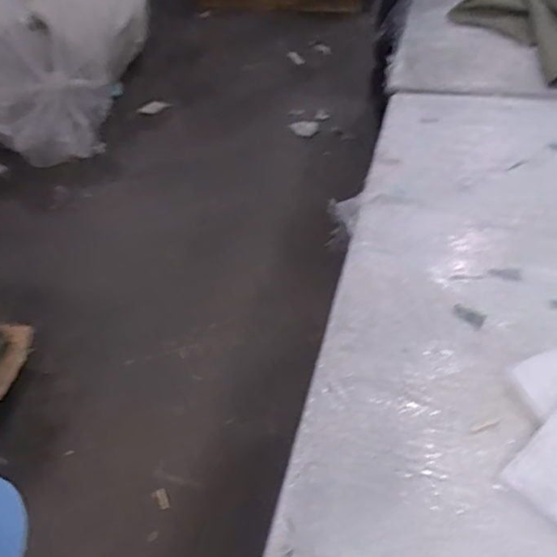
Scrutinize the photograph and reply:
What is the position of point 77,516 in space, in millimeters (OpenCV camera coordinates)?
(-467, 555, 1423)

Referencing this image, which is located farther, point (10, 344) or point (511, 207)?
point (10, 344)

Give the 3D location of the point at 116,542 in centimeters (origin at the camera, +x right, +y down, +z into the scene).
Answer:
(-36.4, 59.9, 138.3)

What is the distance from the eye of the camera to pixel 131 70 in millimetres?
2742

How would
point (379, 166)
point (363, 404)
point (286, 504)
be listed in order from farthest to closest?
point (379, 166), point (363, 404), point (286, 504)

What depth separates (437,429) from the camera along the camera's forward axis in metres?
0.771

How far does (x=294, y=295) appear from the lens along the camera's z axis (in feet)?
5.693

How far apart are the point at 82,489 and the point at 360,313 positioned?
93.5cm

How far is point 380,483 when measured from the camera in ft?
2.432

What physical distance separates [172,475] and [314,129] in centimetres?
144.6

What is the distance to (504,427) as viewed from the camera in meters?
0.745

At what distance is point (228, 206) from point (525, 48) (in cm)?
110.6

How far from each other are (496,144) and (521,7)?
1.791 feet

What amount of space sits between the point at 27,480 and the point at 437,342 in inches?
43.90

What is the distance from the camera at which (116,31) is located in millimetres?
2534

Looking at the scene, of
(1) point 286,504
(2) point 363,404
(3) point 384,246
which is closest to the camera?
(1) point 286,504

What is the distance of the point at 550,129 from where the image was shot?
1.133 metres

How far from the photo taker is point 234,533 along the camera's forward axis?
136.3 centimetres

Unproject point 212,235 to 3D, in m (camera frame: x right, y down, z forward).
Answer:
(-0.223, -0.147, 2.004)

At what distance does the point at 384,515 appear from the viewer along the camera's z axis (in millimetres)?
713

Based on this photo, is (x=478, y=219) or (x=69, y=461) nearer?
(x=478, y=219)

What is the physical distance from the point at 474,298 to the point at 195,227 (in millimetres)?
1254
